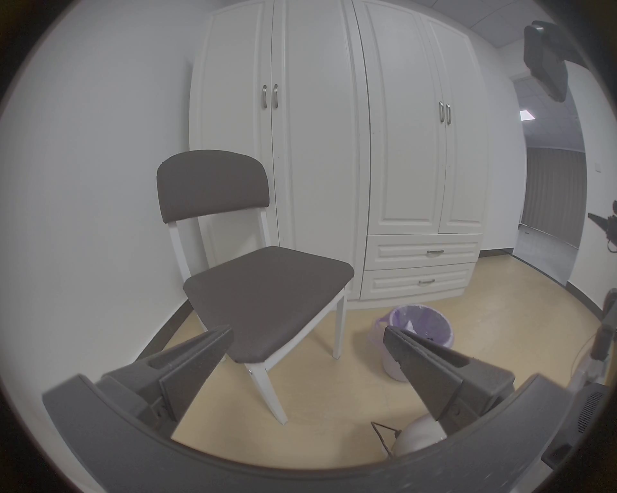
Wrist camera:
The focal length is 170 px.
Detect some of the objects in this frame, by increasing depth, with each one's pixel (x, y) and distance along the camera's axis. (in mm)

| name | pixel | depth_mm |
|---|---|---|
| brown and white chair | [271, 298] | 341 |
| purple trash can | [426, 322] | 529 |

